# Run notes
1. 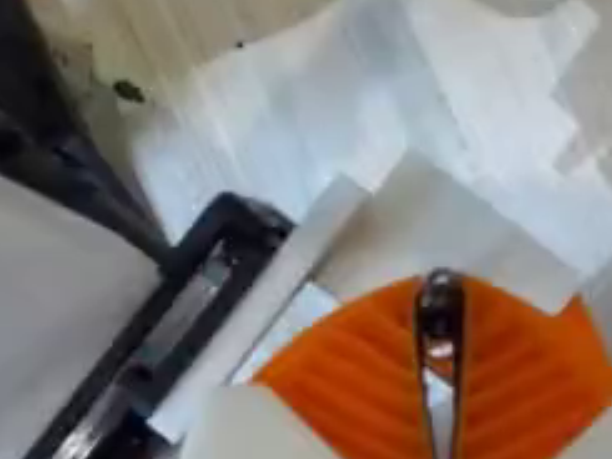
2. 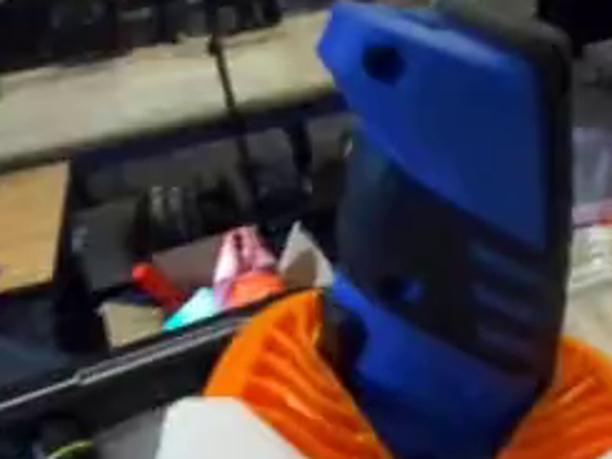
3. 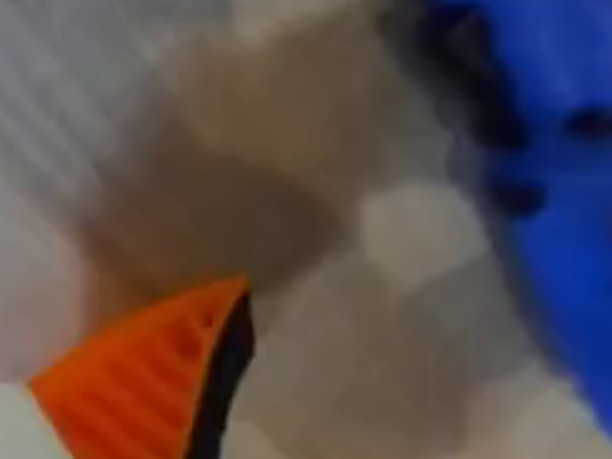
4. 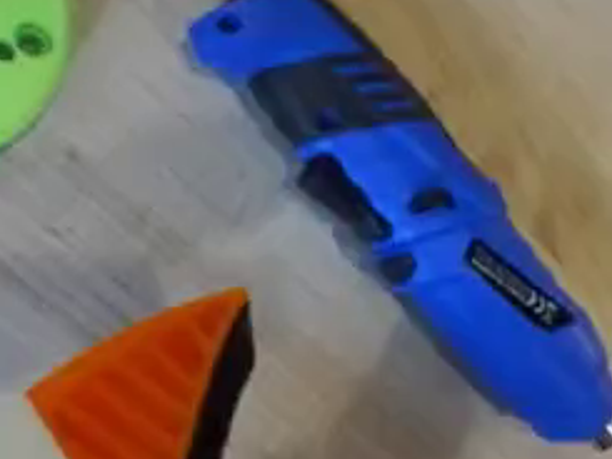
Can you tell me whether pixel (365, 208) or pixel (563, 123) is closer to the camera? pixel (365, 208)
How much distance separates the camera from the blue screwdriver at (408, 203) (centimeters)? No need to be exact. 27
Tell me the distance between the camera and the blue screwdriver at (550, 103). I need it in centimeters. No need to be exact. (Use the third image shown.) 18
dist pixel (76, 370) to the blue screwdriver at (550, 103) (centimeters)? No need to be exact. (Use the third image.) 11
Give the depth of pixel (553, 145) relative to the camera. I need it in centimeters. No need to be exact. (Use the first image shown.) 37
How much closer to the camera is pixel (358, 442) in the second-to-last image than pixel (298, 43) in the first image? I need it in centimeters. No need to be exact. 16
